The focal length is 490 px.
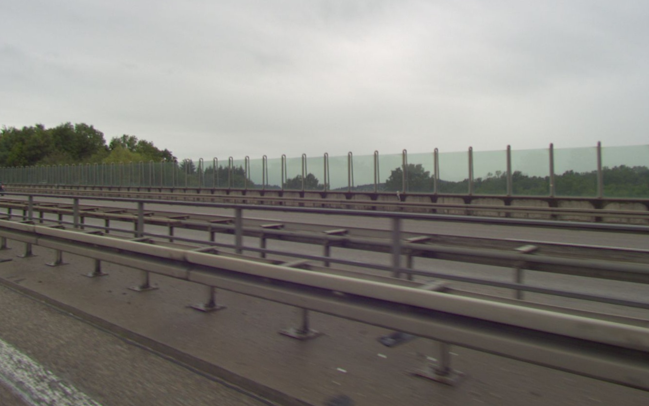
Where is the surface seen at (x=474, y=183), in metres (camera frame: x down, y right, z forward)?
(-1.01, 7.80, 25.57)

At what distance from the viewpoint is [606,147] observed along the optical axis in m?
21.7

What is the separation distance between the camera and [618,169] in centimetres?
2152

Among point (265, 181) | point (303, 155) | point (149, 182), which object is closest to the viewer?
point (303, 155)

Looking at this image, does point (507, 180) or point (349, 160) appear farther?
point (349, 160)

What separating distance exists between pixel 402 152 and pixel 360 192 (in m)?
3.83

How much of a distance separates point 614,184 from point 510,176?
4.52 m

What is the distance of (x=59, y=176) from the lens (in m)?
60.7

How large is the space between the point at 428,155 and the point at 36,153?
73276mm

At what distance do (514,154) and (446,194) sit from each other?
13.4 ft

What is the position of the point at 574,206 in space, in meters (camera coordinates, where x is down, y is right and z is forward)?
(0.14, 11.36, 22.52)

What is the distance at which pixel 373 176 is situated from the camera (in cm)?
2960

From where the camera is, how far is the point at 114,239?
1135cm

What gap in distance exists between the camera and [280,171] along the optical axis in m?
34.7

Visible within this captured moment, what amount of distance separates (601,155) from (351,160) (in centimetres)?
1373

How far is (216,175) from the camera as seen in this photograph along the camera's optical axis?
40047mm

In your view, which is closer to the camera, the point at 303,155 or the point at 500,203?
the point at 500,203

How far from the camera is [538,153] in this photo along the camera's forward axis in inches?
928

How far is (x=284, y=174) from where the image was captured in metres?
34.9

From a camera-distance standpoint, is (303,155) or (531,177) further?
(303,155)

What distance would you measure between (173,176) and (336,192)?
748 inches

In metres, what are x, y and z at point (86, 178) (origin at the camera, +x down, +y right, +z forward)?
(-2.84, -27.40, 55.53)

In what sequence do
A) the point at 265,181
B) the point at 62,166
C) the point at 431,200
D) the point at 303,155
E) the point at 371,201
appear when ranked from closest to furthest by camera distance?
the point at 431,200
the point at 371,201
the point at 303,155
the point at 265,181
the point at 62,166
